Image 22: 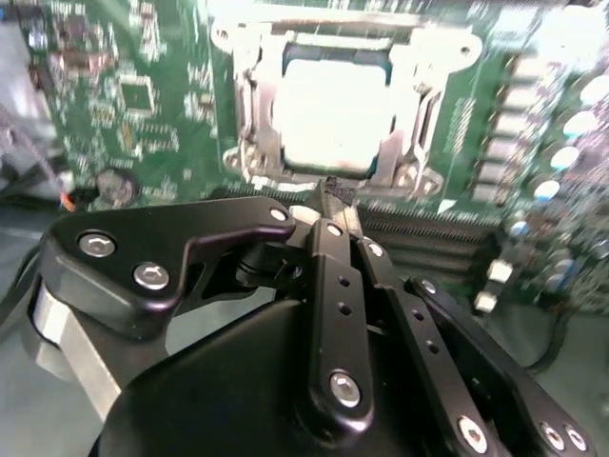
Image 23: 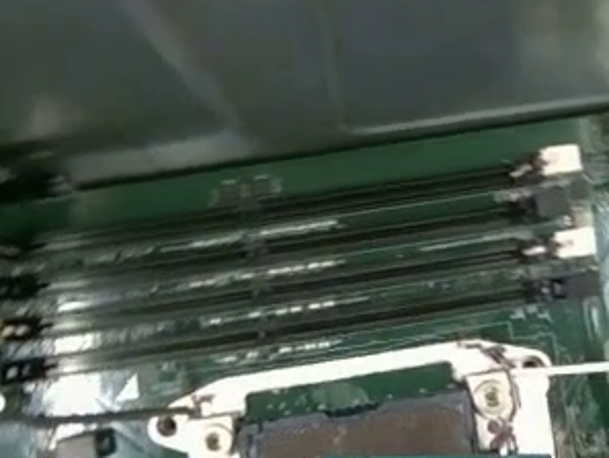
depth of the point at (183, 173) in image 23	21.7 cm
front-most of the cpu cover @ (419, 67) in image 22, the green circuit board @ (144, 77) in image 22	the cpu cover
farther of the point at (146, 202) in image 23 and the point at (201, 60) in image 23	the point at (146, 202) in image 23
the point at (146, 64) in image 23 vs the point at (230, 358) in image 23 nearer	the point at (146, 64) in image 23
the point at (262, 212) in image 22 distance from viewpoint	11.1 cm
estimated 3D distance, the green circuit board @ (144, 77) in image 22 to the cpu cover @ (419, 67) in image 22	11.8 cm
